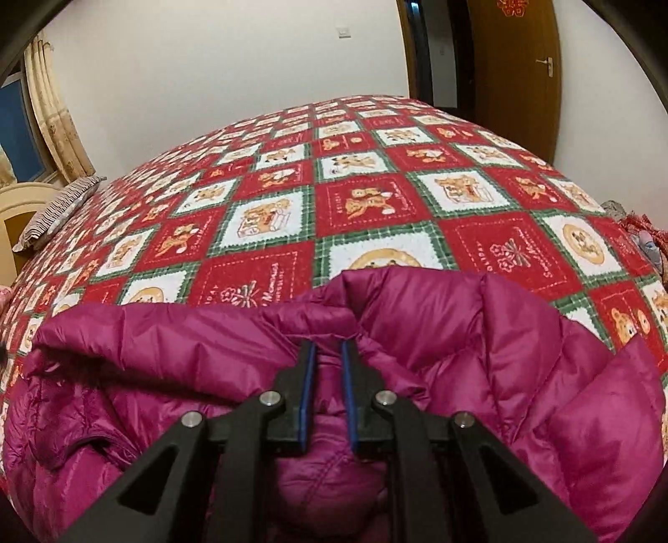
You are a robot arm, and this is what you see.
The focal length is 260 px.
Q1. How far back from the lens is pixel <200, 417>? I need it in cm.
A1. 6.3 centimetres.

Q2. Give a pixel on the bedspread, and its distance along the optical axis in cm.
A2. <355, 201>, 21.9 centimetres

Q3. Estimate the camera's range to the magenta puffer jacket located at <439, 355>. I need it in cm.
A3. 10.1 centimetres.

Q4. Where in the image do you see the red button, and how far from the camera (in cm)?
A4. Not in the image.

